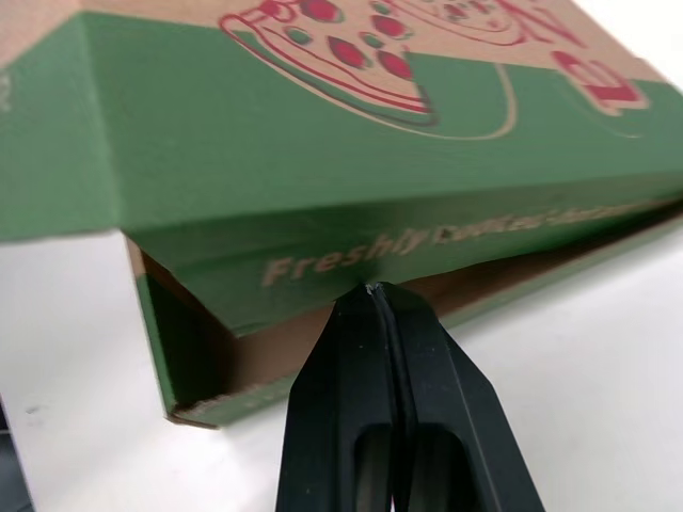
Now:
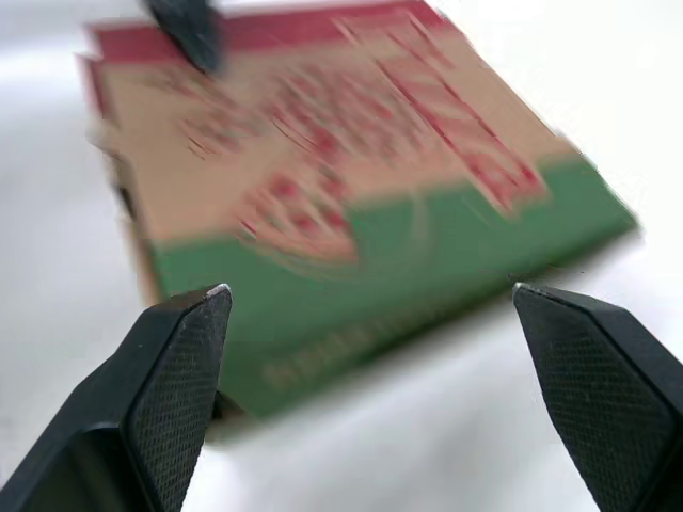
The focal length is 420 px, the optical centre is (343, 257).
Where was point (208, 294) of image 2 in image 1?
on the gripper
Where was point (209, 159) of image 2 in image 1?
out of view
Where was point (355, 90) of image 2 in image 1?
out of view
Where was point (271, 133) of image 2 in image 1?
out of view
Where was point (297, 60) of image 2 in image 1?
out of view
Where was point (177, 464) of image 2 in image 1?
on the gripper
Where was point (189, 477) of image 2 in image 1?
on the gripper
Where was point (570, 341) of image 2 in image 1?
on the gripper
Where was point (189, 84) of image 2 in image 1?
out of view
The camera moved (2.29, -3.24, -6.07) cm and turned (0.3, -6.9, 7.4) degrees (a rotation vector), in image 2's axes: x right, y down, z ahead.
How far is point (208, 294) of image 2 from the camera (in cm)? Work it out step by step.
Same point in image 1: it moves with the camera, so can't triangulate
Depth ≈ 8.4 cm
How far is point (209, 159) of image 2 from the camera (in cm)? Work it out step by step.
Same point in image 1: out of view, so can't triangulate
Depth ≈ 16.5 cm
